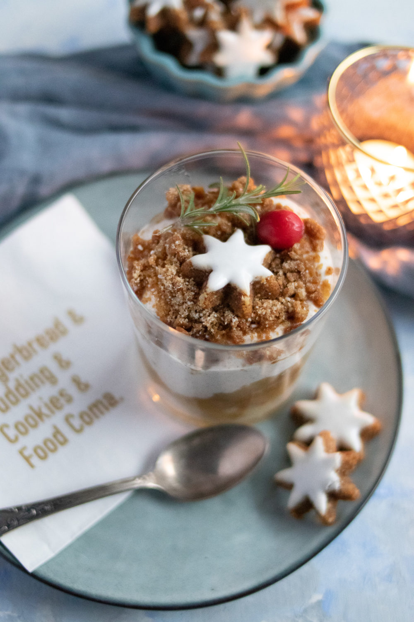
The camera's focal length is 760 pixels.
**Question:** Roughly how far is the spoon bowl at pixel <208, 461> from the rosemary sprig at pixel <232, 201> in the actual scene? Spell it out.
**Answer:** ten centimetres

**Question:** So how far away from us is the spoon bowl at pixel <208, 461> in this picture? Spell it out.
**Answer:** thirty centimetres

**Question:** how long the spoon bowl at pixel <208, 461> in real life
Spell it out.
**Answer:** five centimetres

**Question:** I'm curious how long the rosemary sprig is. Spell it out.
**Answer:** five centimetres

**Question:** So how far away from us is the blue scalloped bowl at pixel <213, 82> in this picture? Spell it out.
**Answer:** thirty-six centimetres

**Question:** distance from the glass rim at pixel <253, 343> to the blue scalloped bowl at pixel <213, 82>? Spell it out.
**Answer:** seventeen centimetres

**Question:** How wide is the dessert in glass at pixel <228, 282>, for grasping purposes? Spell it out.
**Answer:** eight centimetres

